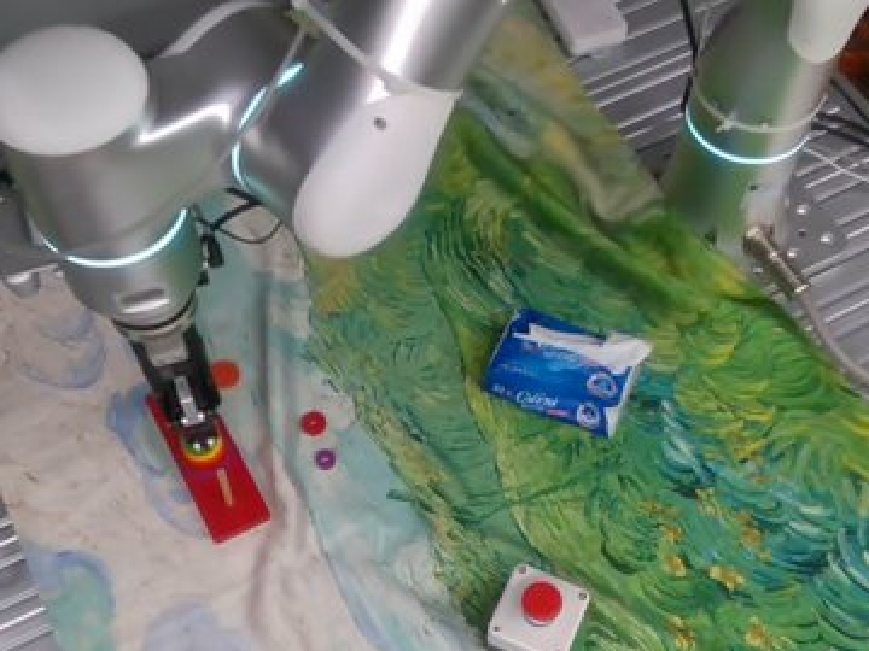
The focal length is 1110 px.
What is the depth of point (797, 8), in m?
0.910
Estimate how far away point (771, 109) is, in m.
1.023
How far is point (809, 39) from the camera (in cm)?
94.3
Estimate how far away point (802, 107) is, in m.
1.029
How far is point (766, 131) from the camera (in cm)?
104.7
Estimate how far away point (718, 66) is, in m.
1.022
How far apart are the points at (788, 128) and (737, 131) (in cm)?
4.7
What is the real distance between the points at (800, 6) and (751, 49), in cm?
7.7
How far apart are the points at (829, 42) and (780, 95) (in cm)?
6.5
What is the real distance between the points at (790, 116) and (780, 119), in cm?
0.9
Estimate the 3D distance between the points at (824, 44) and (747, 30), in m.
0.067
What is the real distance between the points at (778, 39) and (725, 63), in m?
0.065
